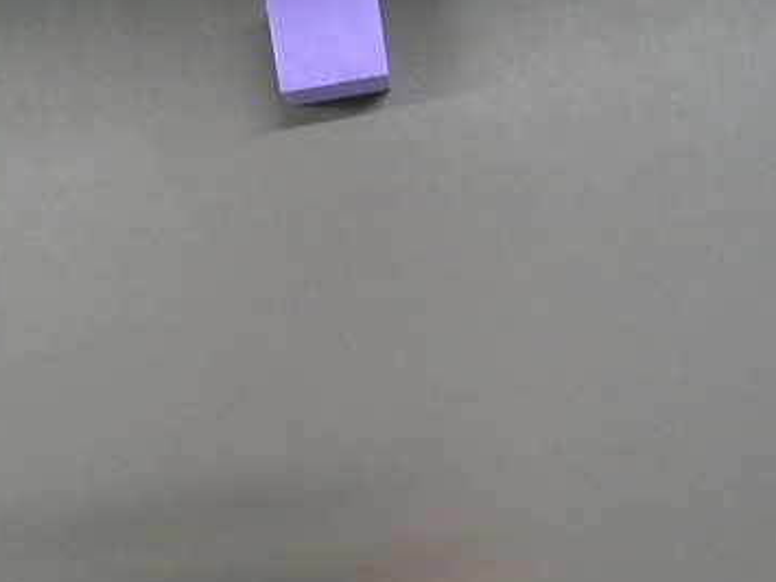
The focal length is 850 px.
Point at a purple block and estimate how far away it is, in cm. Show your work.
Pixel: (324, 14)
Edge pixels: (272, 43), (382, 25)
Size in the image = √((382 - 272)² + (43 - 25)²) = 111 px
Actual size ≈ 6.2 cm
Depth = focal length × actual size / size in the image = 850 × 6.2 / 111 = 47.5 cm
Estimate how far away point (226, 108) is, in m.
0.529
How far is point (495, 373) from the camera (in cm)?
55.1
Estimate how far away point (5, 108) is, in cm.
53.8
